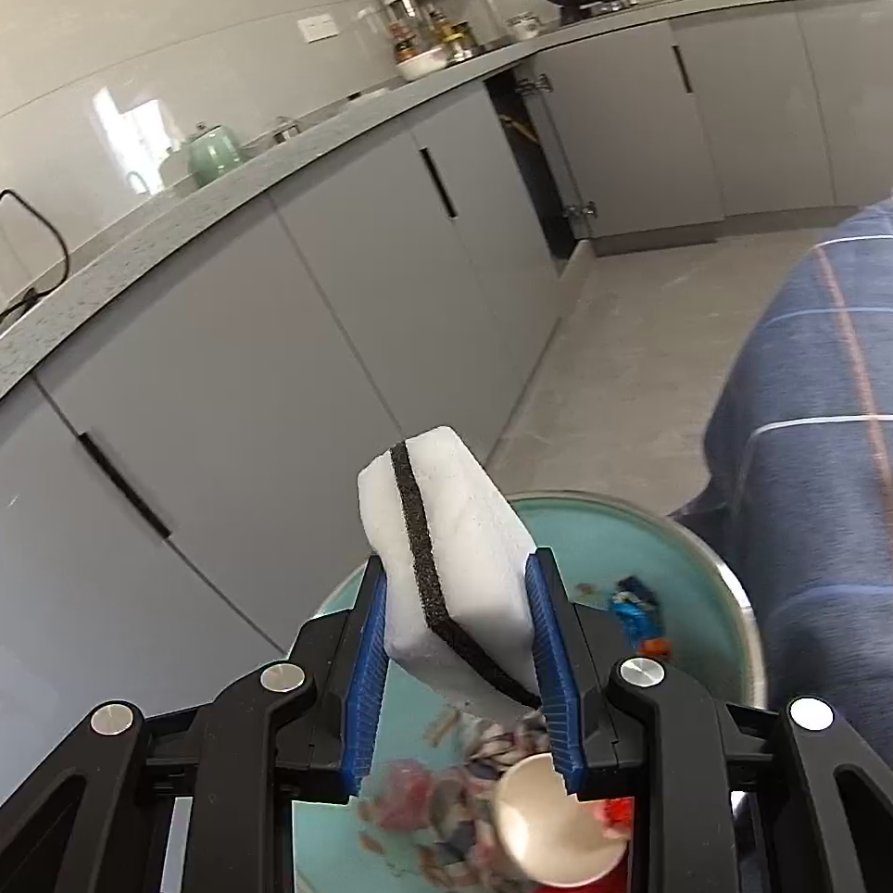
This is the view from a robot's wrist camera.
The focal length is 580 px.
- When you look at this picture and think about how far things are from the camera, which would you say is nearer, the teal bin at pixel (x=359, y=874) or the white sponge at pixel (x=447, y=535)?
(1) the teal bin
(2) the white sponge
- (2)
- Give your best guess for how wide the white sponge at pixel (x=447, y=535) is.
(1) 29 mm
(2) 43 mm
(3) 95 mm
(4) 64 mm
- (1)
